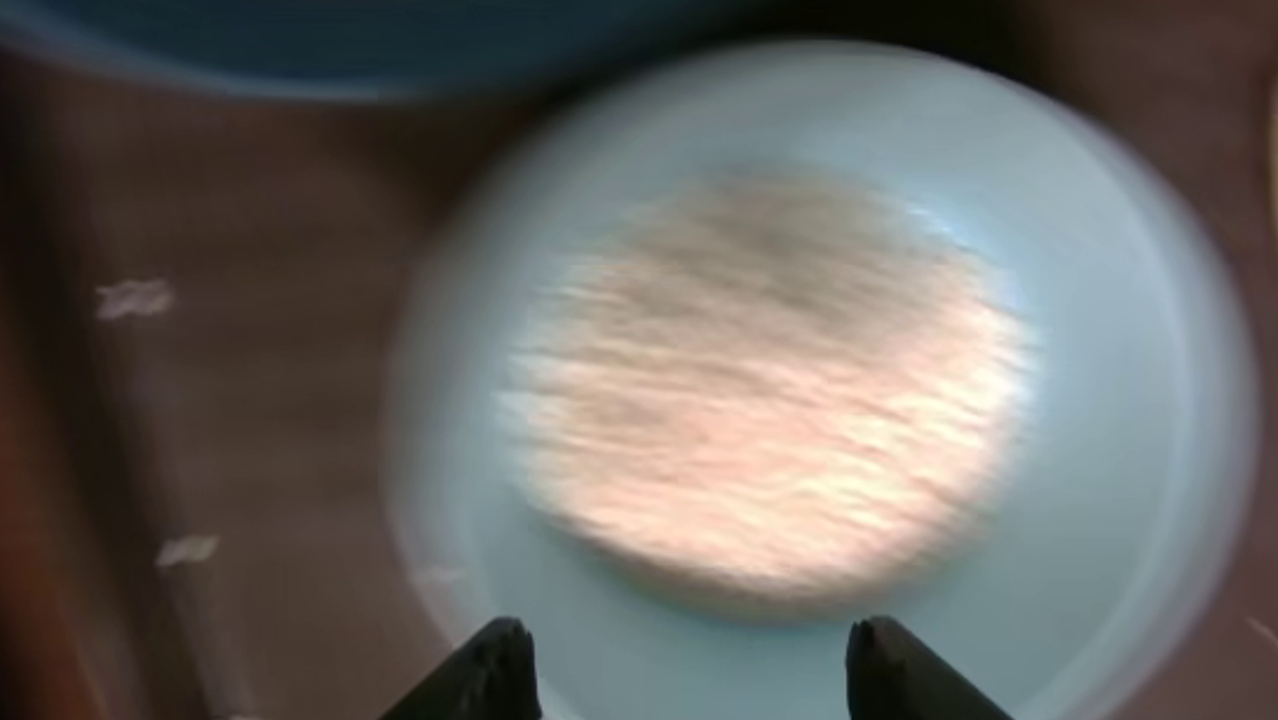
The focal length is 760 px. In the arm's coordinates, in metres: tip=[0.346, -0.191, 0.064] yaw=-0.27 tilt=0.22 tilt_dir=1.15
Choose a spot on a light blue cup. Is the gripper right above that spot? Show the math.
Light blue cup: pixel (690, 695)
Spot straight below the gripper: (669, 488)
Gap right in the image: about 0.004 m
Gap up in the image: about -0.035 m
Image right, in the arm's axes = (cos(yaw), sin(yaw)) = (cos(-0.27), sin(-0.27)) = (0.964, -0.267)
Image up, in the arm's axes = (-sin(yaw), cos(yaw)) = (0.267, 0.964)
Move = gap right * image right + gap up * image up = 0.004 * (0.964, -0.267) + (-0.035) * (0.267, 0.964) = (-0.005, -0.035) m
New position = tip + move = (0.346, -0.191) + (-0.005, -0.035) = (0.341, -0.226) m
Distance to move = sqrt((-0.005)^2 + (-0.035)^2) = 0.035 m
Lined up (within 0.02 m)? 0.035 >= 0.02, so no
